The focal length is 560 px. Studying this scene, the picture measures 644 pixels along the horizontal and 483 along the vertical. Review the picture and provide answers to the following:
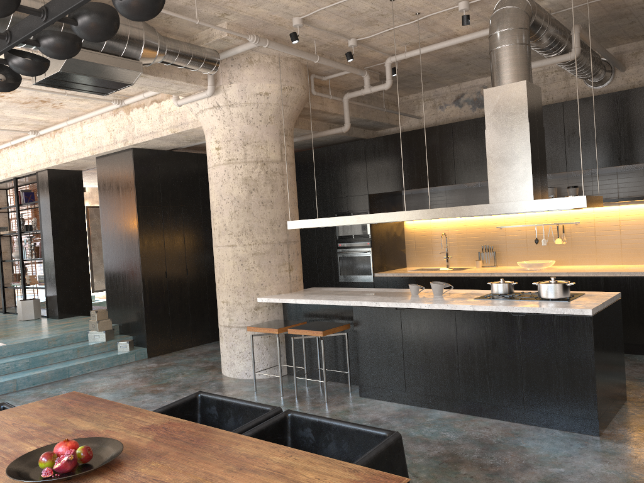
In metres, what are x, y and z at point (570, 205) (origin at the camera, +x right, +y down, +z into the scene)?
(1.94, -0.28, 4.35)

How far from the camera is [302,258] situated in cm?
950

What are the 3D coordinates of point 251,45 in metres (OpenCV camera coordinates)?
(-0.71, -1.98, 5.64)

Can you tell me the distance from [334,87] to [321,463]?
6423 mm

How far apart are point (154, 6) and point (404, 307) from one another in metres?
3.70

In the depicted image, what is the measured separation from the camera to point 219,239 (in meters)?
6.59

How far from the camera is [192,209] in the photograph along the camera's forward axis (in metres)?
8.70

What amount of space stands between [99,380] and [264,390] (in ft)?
7.71

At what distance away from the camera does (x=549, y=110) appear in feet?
22.4

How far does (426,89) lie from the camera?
8.89 m

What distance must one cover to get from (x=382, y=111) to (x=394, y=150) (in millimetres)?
980

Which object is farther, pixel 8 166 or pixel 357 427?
pixel 8 166

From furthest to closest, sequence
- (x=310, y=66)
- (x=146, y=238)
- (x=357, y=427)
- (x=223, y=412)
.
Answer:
(x=146, y=238) → (x=310, y=66) → (x=223, y=412) → (x=357, y=427)

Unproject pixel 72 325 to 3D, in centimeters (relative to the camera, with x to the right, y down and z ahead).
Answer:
(-387, 130, 866)

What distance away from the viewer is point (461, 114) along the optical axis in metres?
8.64

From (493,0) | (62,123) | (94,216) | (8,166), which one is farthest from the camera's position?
(94,216)

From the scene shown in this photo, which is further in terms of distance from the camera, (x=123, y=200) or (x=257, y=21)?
(x=123, y=200)

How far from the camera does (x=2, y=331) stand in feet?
27.8

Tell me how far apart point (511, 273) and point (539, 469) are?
392 centimetres

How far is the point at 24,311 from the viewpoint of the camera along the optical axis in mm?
9615

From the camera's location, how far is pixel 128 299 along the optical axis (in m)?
8.20

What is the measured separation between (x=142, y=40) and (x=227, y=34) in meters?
1.09

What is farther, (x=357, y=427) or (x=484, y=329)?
(x=484, y=329)
